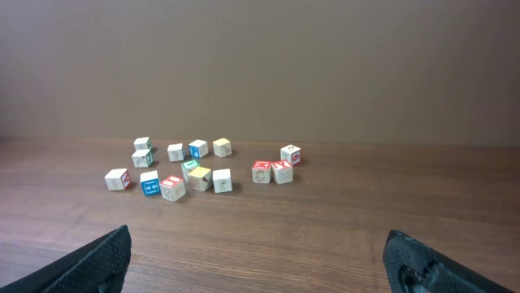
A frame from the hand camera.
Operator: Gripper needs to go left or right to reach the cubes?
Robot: left
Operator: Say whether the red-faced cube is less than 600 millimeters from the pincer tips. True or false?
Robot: true
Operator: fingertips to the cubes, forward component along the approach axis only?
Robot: 314 millimeters
